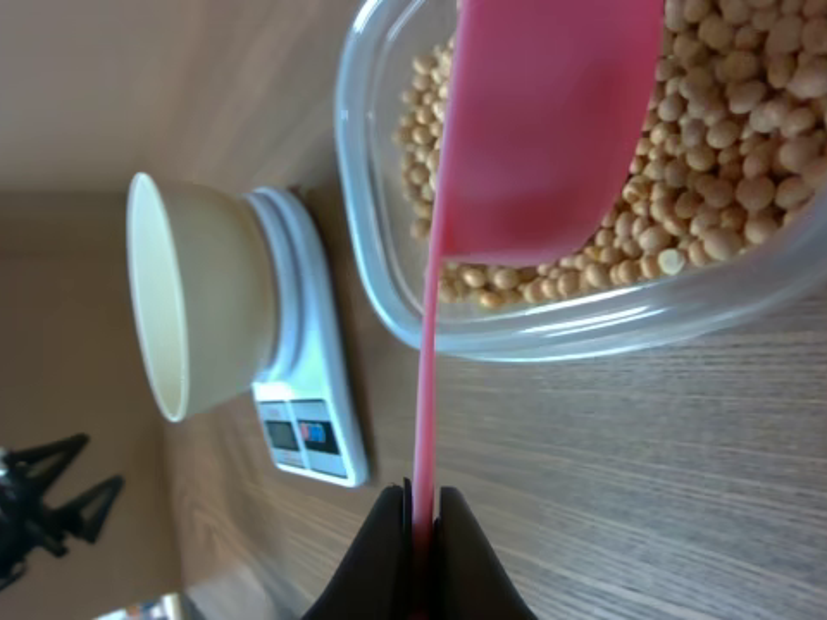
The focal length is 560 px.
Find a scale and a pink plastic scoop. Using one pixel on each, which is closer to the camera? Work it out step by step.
Scale: at (300, 388), depth ≈ 39.3 cm
Pink plastic scoop: at (541, 109), depth ≈ 10.5 cm
Depths: 10.5 < 39.3
Answer: pink plastic scoop
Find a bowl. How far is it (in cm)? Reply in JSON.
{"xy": [657, 312], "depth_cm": 11.4}
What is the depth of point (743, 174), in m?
0.123
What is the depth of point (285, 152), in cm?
42.7
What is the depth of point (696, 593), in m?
0.188
